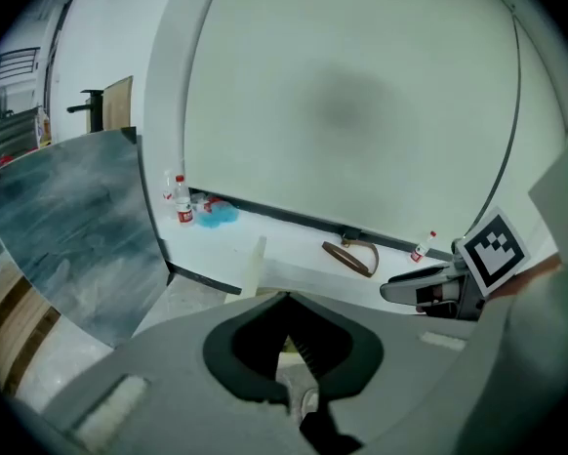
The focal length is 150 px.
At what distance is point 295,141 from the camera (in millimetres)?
512

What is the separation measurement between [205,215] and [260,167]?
13.99 inches

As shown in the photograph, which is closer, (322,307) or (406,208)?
(322,307)

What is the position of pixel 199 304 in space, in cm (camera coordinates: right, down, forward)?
(-46.8, 42.9, 70.6)

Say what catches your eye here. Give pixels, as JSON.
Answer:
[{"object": "lid", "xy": [254, 265]}]

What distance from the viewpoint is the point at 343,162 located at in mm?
533

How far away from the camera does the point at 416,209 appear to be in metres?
0.590

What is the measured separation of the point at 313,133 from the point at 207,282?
92.9 cm

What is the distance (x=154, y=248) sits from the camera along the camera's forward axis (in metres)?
0.586

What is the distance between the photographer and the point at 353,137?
47.1 centimetres

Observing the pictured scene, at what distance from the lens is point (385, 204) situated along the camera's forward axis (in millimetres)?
602

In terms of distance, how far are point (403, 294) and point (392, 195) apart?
58.3 cm

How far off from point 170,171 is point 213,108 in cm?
33.2

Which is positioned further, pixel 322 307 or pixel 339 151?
pixel 339 151

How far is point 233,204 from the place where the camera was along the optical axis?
816mm

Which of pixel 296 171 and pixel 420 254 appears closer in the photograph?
pixel 296 171

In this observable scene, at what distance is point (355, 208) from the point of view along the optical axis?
0.635 metres

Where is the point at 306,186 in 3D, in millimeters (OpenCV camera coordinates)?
(98, -177, 607)
